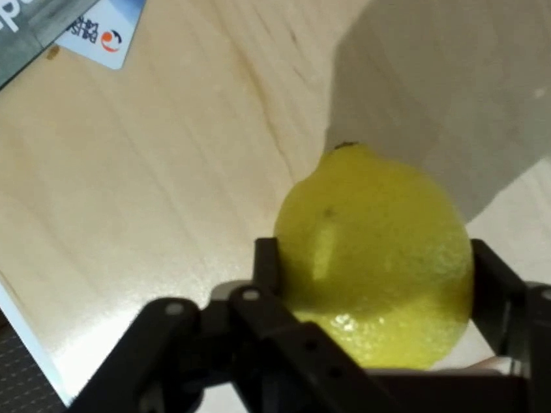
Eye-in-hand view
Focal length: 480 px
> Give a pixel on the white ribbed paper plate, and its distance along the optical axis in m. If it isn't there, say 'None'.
None
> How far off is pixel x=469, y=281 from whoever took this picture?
0.139 m.
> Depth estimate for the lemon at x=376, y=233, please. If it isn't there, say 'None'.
0.134 m.
